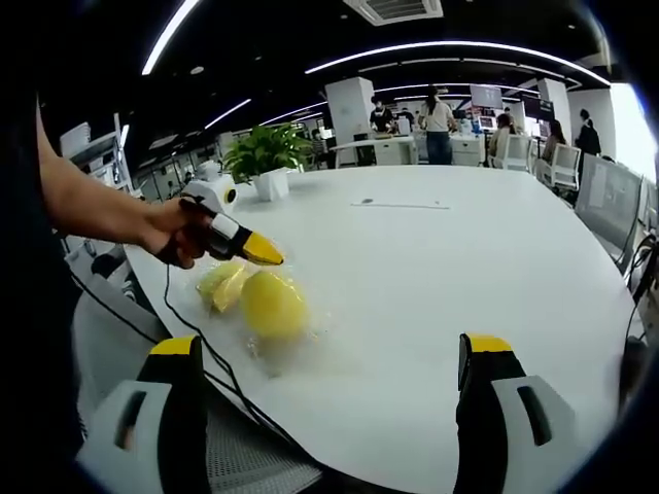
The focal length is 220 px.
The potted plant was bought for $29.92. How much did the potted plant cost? The potted plant cost $29.92.
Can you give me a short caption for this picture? Handheld yellow-tipped gripper at an office table
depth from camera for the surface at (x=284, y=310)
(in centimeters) 23.8 centimeters
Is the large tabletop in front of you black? No, the tabletop is white.
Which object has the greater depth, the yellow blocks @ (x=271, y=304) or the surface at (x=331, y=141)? The surface at (x=331, y=141)
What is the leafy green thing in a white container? It is a potted plant.
